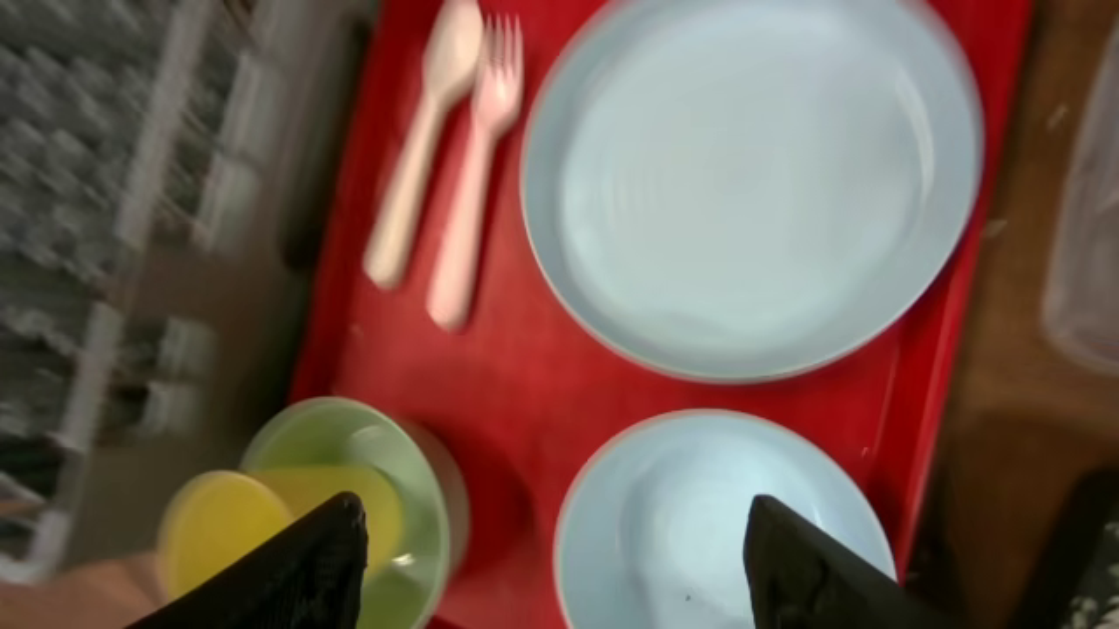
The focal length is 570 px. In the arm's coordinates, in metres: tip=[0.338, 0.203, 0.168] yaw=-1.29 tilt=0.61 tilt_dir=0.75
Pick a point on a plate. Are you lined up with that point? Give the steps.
Plate: at (752, 154)
Where the gripper would land if lowered vertically: (659, 435)
Gap right in the picture ≈ 0.040 m
Gap up in the picture ≈ 0.123 m
Picture right, in the arm's axes = (cos(yaw), sin(yaw)) = (cos(-1.29), sin(-1.29)) = (0.277, -0.961)
Picture up, in the arm's axes = (-sin(yaw), cos(yaw)) = (0.961, 0.277)
Move = gap right × picture right + gap up × picture up = 0.040 × (0.277, -0.961) + 0.123 × (0.961, 0.277) = (0.129, -0.004) m
Goal = tip + move = (0.338, 0.203) + (0.129, -0.004) = (0.467, 0.199) m
Distance to move = √(0.129² + (-0.004)²) = 0.129 m
Lined up (within 0.02 m)? 0.129 ≥ 0.02, so no
